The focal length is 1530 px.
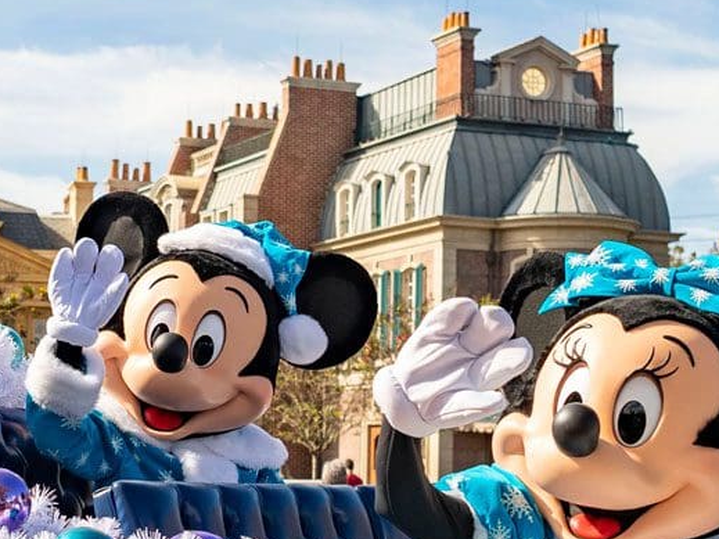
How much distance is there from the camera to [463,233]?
87.0 ft

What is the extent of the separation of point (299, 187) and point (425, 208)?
4129 mm

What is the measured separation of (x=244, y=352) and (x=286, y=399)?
2054 cm

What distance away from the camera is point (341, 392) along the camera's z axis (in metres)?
25.8

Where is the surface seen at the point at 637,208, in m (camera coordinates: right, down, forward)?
(5.04, -1.10, 28.39)

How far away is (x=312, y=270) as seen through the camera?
5527mm

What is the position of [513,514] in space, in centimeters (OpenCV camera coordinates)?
(34, 54, 338)

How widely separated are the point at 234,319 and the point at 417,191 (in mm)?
22582

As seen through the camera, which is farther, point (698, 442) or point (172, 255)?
point (172, 255)

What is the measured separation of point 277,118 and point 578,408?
3013cm

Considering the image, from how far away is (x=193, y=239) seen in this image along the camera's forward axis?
16.8 ft

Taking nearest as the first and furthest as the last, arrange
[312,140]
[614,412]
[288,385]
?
[614,412]
[288,385]
[312,140]

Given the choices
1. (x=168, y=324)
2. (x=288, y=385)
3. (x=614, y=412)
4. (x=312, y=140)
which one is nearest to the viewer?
(x=614, y=412)

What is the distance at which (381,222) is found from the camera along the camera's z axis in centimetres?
2852

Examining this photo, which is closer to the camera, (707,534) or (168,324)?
(707,534)

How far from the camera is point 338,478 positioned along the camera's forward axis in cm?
1334

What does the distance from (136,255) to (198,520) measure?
1432 mm

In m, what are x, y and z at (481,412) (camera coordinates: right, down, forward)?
(0.22, 0.26, 2.77)

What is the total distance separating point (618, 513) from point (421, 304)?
23.1 metres

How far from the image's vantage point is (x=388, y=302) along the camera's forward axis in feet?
89.5

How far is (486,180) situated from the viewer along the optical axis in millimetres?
27247

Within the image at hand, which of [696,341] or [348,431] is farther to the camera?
[348,431]

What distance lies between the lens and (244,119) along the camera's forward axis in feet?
113
